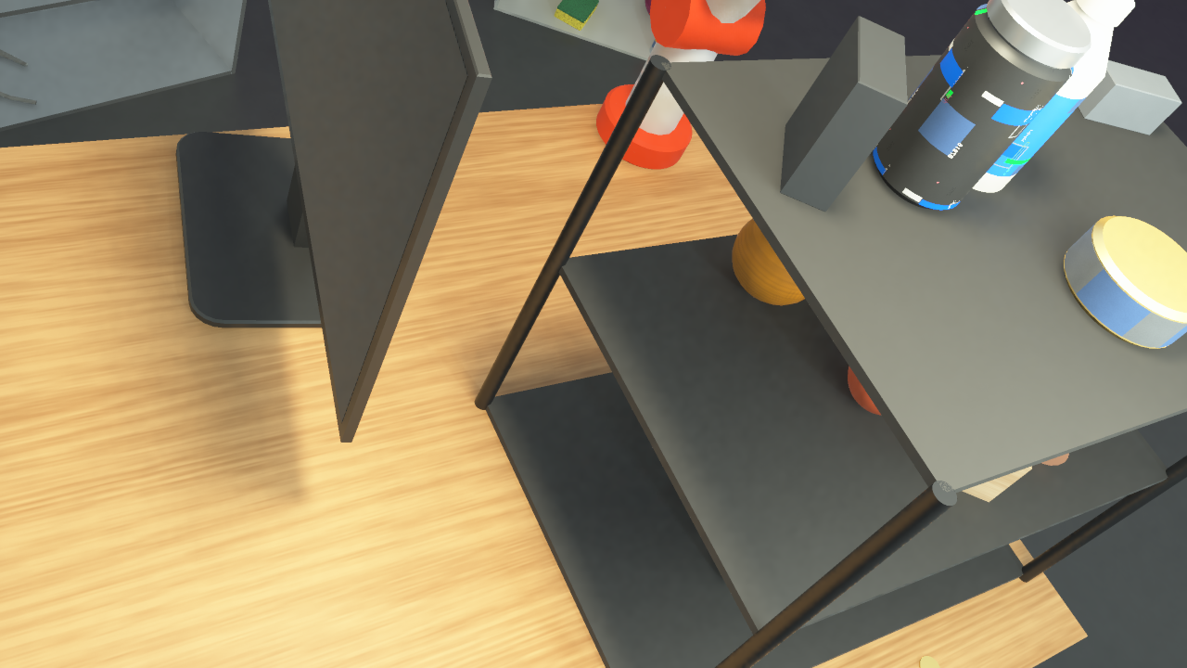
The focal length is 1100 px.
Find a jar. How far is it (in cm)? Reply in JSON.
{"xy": [980, 98], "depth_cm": 61.8}
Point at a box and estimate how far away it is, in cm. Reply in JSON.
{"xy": [1130, 99], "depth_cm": 82.7}
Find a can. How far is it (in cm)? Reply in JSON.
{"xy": [1130, 281], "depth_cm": 65.5}
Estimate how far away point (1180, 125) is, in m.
3.404
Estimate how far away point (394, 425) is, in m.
0.909
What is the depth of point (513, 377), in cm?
98.4
